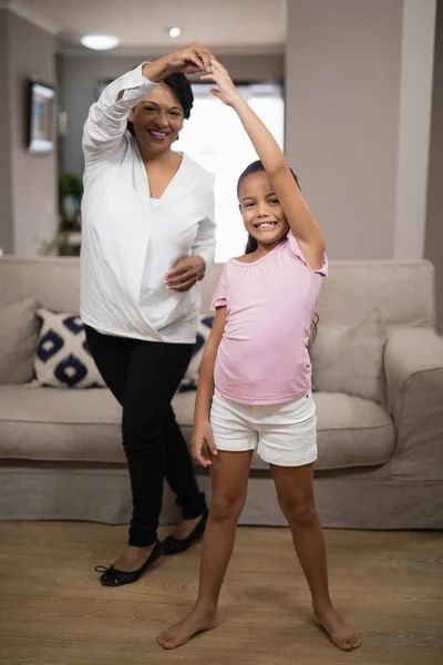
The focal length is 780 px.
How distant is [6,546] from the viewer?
8.03ft

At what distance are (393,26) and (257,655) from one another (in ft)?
9.84

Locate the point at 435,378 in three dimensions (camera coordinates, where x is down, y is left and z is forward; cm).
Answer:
(14, -67, 245)

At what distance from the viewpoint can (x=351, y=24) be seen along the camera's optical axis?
12.4 ft

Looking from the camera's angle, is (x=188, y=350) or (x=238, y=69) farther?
(x=238, y=69)

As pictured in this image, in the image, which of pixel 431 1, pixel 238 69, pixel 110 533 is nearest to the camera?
pixel 110 533

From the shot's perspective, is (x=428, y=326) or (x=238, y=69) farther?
(x=238, y=69)

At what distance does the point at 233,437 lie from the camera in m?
1.79

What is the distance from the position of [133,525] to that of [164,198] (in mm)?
912

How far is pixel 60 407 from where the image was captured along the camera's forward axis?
8.57 feet

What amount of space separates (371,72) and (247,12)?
9.79 feet

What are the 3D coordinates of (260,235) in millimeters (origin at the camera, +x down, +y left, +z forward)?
(-215, -87, 1730)

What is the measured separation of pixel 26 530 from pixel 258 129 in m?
1.61

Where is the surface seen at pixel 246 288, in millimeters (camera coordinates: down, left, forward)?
(-97, -56, 1736)

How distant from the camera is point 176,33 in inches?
288

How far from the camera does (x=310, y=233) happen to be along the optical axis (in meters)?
1.68

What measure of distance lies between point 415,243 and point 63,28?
4.71 meters

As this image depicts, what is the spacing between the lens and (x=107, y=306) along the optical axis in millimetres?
2051

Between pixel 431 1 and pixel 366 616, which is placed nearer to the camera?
pixel 366 616

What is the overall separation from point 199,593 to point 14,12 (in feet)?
18.0

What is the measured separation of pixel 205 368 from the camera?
1827 millimetres

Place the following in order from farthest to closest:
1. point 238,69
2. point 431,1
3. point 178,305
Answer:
point 238,69
point 431,1
point 178,305

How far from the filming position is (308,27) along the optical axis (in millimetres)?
3840
